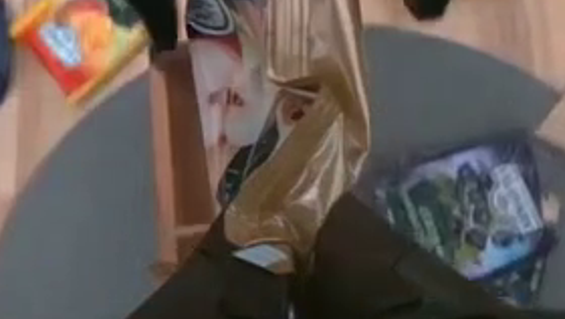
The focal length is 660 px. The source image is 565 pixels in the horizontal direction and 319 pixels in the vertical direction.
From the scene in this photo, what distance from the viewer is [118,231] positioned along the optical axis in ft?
1.132

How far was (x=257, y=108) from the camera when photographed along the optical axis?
0.313 ft

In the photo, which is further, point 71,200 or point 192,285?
point 71,200

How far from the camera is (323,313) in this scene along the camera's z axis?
0.080m

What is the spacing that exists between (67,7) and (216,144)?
29.8cm

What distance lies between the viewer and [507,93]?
33.1 centimetres

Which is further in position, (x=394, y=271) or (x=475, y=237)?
(x=475, y=237)

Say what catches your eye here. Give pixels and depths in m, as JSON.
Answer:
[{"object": "crumpled golden-brown foil tea sachet", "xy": [287, 61], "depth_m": 0.094}]

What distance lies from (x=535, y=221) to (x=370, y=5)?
0.132m

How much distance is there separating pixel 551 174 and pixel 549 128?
2.2cm

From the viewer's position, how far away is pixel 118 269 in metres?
0.343

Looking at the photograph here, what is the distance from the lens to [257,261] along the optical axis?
2.86 inches

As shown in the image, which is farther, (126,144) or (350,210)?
(126,144)

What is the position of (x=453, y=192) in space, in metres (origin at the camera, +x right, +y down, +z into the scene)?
(0.078, 0.015, 0.316)

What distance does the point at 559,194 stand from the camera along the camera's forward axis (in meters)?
0.323

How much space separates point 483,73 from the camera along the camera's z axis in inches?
13.12

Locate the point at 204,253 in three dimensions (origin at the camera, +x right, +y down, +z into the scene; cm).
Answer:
(-0.9, 1.0, 7.4)

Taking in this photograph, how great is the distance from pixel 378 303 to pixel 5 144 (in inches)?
13.29
